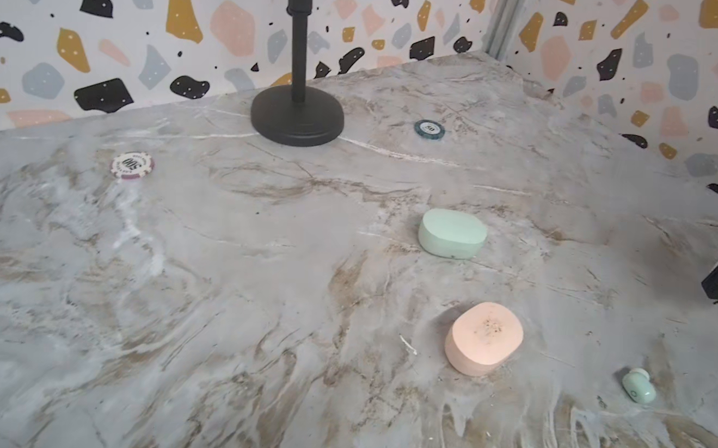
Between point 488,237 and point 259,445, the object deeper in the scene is point 488,237.
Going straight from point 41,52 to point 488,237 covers 49.7 cm.
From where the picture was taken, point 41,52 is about 39.4 cm away.
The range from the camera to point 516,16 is 73.4 cm.
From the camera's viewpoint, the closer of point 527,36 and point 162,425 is point 162,425.
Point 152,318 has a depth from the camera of 25.6 cm.
